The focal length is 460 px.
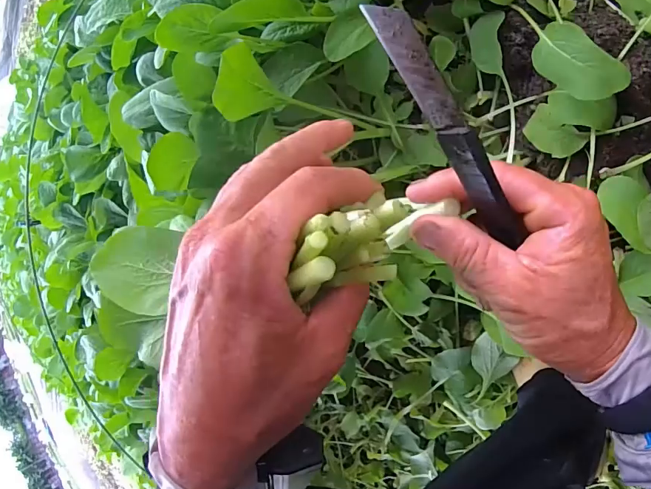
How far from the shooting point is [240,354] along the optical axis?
16.7cm

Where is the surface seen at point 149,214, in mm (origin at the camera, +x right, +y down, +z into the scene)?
(-195, -37, 468)

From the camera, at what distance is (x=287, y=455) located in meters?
0.22

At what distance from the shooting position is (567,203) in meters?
0.19

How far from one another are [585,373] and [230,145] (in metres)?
0.33

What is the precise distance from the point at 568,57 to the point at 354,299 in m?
0.24

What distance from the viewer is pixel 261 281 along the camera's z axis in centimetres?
16.7

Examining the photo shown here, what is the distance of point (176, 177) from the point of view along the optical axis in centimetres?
40.6

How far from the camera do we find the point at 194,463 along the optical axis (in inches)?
7.09

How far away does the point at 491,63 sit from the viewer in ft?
1.22

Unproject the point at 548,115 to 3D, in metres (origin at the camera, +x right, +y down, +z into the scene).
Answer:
(0.182, -0.117, 0.347)

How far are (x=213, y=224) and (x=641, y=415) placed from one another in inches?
9.15

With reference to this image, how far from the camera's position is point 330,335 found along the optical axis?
19.4 cm

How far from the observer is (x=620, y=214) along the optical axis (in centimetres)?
30.4

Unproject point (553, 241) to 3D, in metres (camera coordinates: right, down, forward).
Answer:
(0.106, -0.003, 0.194)
